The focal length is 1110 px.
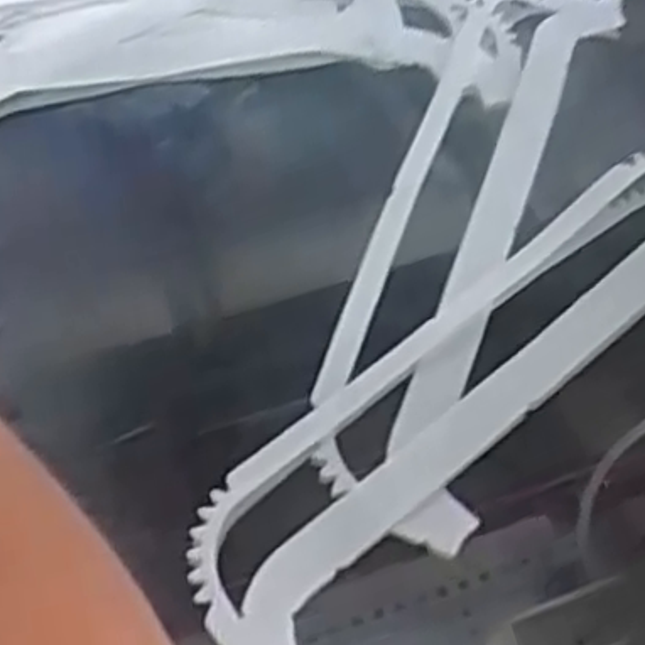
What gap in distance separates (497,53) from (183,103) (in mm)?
98

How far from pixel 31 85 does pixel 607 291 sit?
0.586ft

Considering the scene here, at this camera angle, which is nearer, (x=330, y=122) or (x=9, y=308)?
(x=9, y=308)

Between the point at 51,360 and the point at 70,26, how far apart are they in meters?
0.12

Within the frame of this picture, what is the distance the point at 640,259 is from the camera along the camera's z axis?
30.3cm

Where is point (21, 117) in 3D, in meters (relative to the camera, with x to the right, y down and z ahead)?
(-0.090, -0.061, 0.331)

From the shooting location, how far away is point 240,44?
1.137 feet

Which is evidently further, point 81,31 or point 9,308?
point 81,31

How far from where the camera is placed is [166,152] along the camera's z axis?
0.33m

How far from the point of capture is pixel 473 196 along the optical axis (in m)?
0.32

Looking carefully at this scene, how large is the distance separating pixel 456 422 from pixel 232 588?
69 millimetres

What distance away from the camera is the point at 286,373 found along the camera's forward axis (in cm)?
28.4

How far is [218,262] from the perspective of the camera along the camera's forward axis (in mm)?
303

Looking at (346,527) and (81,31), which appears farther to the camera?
(81,31)

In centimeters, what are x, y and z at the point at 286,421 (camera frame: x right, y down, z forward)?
(-0.9, 2.5, 27.9)

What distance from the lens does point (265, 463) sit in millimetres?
272

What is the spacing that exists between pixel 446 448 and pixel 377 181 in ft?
0.28

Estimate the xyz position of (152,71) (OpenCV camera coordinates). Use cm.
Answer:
(-5.2, -7.7, 34.1)

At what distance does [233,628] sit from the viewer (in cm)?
25.2

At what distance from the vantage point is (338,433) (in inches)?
10.96

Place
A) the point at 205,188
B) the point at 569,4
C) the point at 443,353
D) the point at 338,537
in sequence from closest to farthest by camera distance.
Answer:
1. the point at 338,537
2. the point at 443,353
3. the point at 205,188
4. the point at 569,4

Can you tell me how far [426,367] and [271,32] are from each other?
12.7 centimetres

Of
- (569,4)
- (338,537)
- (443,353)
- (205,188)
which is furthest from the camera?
(569,4)
